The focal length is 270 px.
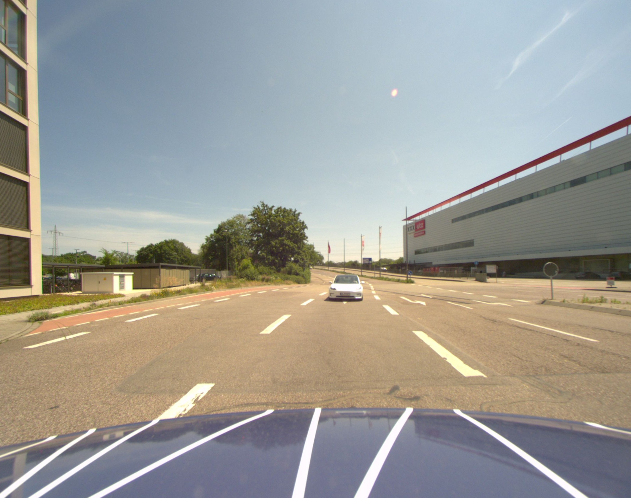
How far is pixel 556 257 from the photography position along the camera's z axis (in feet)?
196

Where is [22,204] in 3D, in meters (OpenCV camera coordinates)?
(-18.02, -2.70, 17.16)

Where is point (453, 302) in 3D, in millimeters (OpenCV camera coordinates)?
(8620, 3354, 16541)

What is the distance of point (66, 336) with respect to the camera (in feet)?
25.3

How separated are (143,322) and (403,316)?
983 cm

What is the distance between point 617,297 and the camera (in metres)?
20.4

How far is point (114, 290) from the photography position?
2302 cm

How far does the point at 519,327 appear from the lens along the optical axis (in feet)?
27.5

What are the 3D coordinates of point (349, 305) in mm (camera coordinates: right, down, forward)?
(1822, 3059, 14307)

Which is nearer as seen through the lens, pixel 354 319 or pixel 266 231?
pixel 354 319

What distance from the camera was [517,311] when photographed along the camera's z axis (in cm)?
1210

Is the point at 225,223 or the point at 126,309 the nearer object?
the point at 126,309

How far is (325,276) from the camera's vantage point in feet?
260

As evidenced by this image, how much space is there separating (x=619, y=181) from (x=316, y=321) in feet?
248

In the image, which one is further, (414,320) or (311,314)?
(311,314)

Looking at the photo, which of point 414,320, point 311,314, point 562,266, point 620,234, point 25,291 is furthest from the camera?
point 562,266

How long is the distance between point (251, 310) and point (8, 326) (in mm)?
8404

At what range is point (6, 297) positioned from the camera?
1542cm

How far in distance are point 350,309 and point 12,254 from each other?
20.0 m

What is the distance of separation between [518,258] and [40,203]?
87643 millimetres

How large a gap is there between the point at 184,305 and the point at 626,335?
55.7 feet

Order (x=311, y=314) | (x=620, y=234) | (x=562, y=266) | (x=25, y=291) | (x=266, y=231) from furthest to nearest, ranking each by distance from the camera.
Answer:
(x=562, y=266)
(x=620, y=234)
(x=266, y=231)
(x=25, y=291)
(x=311, y=314)

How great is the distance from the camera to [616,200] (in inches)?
2118
